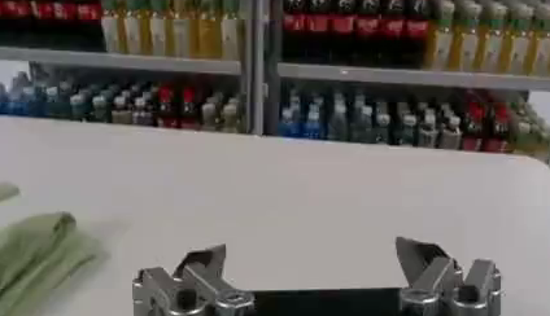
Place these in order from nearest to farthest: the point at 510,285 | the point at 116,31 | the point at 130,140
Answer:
the point at 510,285
the point at 130,140
the point at 116,31

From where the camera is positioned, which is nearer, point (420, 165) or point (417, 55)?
point (420, 165)

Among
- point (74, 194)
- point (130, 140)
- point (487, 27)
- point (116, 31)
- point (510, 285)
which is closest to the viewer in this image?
point (510, 285)

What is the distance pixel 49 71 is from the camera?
167.6 centimetres

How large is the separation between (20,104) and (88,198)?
46.32 inches

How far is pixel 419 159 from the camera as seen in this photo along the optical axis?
561mm

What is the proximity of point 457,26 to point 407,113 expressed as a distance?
0.30 metres

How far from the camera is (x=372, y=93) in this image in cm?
148.5

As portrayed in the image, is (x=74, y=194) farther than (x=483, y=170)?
No

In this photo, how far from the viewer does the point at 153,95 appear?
4.825 ft

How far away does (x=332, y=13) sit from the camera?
123.4 cm

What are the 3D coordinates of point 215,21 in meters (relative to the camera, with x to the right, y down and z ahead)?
(-0.172, -0.403, 1.285)

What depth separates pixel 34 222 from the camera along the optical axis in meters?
0.40

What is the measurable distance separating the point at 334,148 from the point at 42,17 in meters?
1.15

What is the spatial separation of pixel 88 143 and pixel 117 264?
0.27 meters

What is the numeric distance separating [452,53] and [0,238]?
3.903 ft

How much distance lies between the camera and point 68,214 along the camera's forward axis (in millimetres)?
398

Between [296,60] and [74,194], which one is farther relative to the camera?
[296,60]

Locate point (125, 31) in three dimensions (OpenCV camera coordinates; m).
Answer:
(-0.450, -0.381, 1.330)

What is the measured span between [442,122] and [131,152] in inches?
41.96

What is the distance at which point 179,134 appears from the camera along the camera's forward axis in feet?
2.04

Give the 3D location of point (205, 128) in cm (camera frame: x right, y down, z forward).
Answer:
(-22.0, -9.3, 140.3)

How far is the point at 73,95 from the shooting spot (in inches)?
58.36
